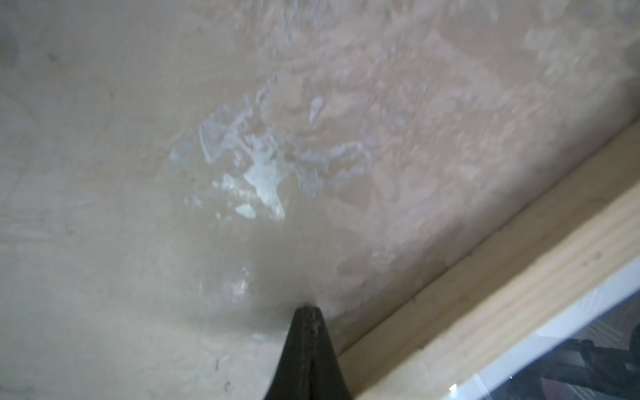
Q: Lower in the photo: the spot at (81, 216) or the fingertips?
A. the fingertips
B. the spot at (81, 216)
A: A.
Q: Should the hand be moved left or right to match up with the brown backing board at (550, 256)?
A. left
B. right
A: B.
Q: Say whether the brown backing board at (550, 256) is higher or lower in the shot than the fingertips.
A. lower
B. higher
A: B.
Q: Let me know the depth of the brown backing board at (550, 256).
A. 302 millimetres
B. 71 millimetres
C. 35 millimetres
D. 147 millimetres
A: B.
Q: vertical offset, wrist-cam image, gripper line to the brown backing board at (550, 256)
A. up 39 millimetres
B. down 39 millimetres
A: A.
